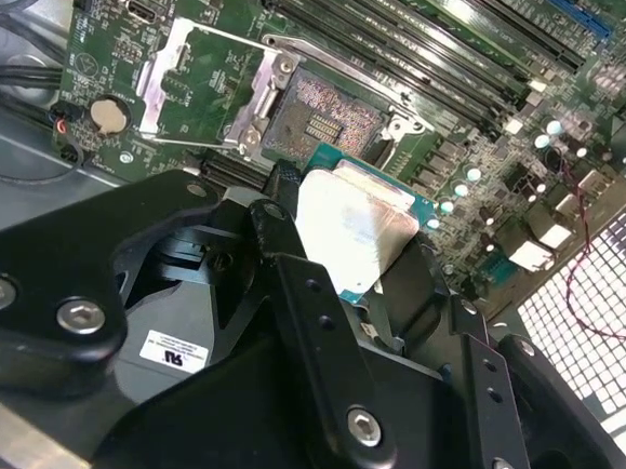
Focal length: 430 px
- depth of the spot at 225,231: 104 mm
- the spot at 591,280 depth value: 235 mm
- Euclidean the spot at 534,165–the spot at 225,231: 224 mm
- measured depth of the spot at 91,142: 263 mm
- the spot at 257,356 / the spot at 91,142 distance: 240 mm
- further back: the spot at 534,165 or the spot at 620,287: the spot at 534,165
- front-most of the spot at 257,356, the spot at 601,208: the spot at 257,356
- point-to-point distance the spot at 620,287–the spot at 601,208: 53 mm
